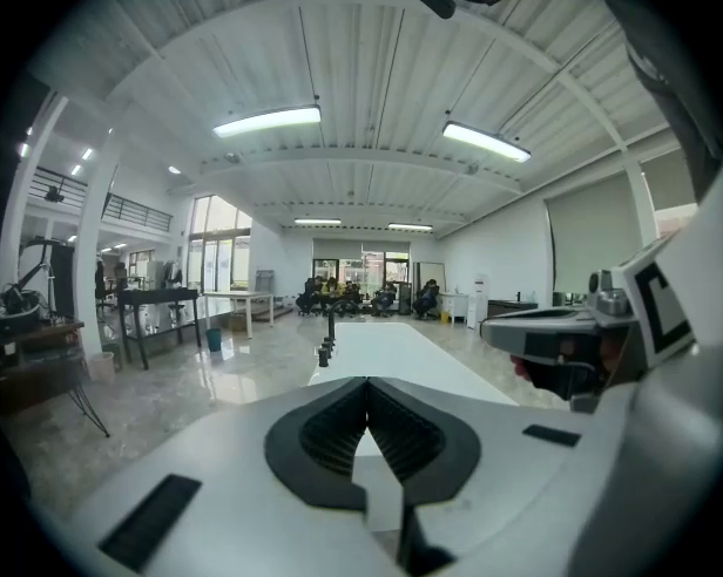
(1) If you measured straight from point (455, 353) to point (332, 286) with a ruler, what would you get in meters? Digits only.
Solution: 3.89
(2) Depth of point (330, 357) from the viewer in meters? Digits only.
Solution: 0.96
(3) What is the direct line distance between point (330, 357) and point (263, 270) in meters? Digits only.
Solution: 5.55
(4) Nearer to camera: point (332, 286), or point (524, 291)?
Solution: point (524, 291)
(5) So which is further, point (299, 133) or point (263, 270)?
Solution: point (263, 270)
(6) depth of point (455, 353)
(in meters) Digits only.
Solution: 2.44
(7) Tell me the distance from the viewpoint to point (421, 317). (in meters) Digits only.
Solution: 5.36
